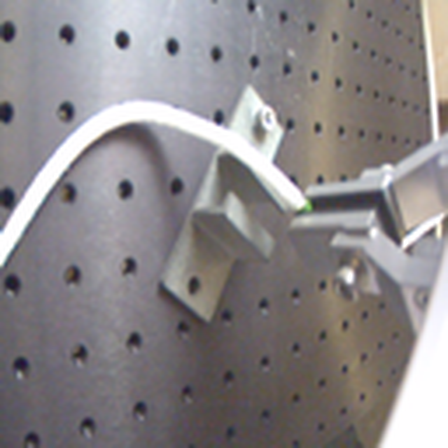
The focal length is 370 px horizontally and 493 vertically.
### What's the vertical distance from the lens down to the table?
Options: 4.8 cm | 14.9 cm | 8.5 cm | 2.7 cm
14.9 cm

